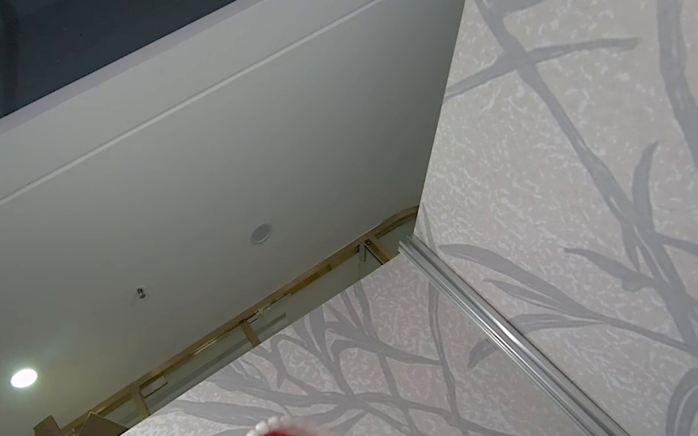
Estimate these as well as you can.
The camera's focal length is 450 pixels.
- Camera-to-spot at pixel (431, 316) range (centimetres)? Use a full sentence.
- From the viewpoint of this photo, the spot at pixel (431, 316) is 90.7 cm away.
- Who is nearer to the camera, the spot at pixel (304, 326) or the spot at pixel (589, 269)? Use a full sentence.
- Looking at the spot at pixel (304, 326) and the spot at pixel (589, 269), what sits nearer the lens is the spot at pixel (589, 269).
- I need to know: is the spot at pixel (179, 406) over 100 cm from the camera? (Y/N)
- N.
